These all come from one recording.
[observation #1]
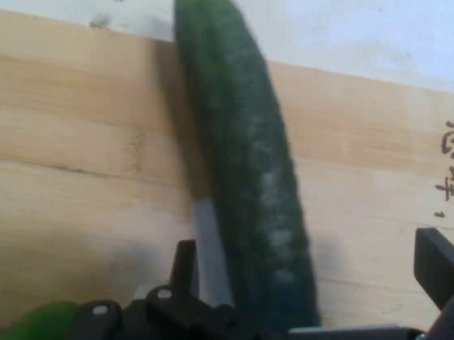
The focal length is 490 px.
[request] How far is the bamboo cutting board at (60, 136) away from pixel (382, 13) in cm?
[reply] 17.3
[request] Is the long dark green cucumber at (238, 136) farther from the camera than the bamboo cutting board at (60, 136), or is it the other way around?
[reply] bamboo cutting board
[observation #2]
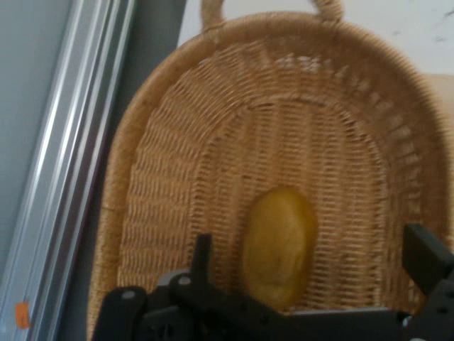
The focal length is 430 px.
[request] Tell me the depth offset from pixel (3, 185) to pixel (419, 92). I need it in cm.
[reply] -16.6
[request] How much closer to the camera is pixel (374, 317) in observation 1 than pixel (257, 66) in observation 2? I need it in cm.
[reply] 13.1
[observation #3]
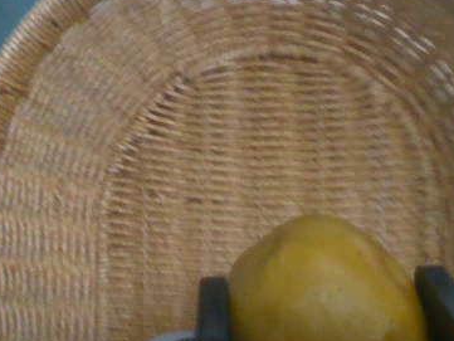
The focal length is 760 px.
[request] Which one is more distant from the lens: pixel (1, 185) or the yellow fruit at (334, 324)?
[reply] pixel (1, 185)
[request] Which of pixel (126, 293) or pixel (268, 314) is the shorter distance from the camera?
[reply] pixel (268, 314)
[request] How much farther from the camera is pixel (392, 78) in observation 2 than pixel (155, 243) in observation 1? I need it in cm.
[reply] 9.1
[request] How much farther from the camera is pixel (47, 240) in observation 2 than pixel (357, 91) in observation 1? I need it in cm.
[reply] 19.5
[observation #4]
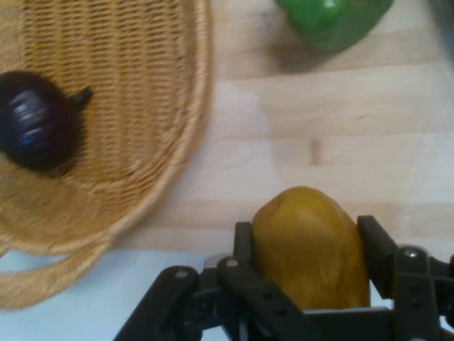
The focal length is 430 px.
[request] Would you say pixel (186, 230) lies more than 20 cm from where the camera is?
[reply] Yes.
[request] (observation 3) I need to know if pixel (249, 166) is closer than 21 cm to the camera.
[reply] No.
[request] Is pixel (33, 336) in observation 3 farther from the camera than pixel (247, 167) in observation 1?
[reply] Yes.
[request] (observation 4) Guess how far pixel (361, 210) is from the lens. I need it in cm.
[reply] 31.3
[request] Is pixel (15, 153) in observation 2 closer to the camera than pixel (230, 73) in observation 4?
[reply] No.
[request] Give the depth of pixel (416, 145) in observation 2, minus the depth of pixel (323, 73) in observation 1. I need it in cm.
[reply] 6.5
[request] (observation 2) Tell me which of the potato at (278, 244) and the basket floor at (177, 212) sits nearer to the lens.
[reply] potato
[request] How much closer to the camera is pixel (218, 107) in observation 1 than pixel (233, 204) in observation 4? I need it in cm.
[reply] 15.2
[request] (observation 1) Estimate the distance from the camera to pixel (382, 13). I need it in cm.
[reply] 25.8
